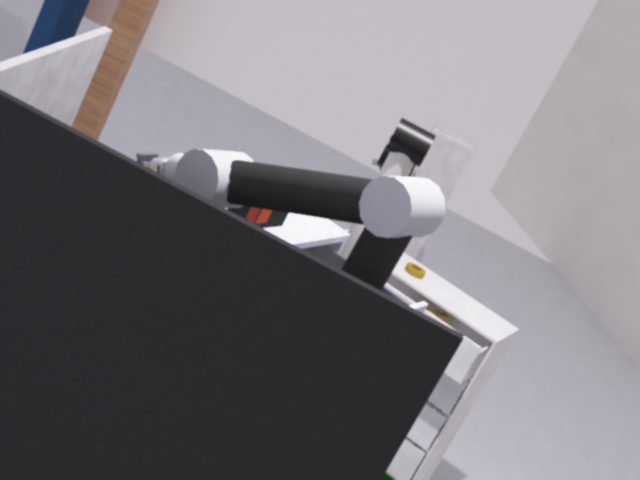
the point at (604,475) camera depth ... 4.75 m
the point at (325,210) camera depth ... 1.99 m
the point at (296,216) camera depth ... 2.62 m
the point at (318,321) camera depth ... 1.91 m
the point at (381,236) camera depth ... 1.94 m
